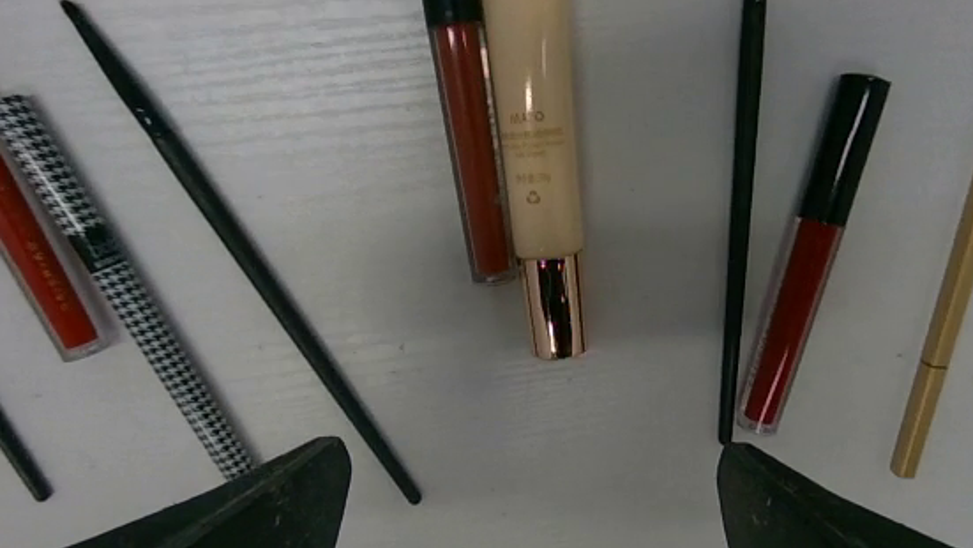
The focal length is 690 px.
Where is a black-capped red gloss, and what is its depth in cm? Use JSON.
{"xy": [813, 258], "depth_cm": 19.3}
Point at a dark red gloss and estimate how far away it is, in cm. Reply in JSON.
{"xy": [463, 117], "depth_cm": 17.3}
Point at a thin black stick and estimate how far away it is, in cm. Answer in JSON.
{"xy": [742, 188], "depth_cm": 19.1}
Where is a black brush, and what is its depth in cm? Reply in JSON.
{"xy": [230, 241], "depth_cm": 18.5}
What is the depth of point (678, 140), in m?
0.188
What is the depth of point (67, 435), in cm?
20.7
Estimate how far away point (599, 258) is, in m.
0.198
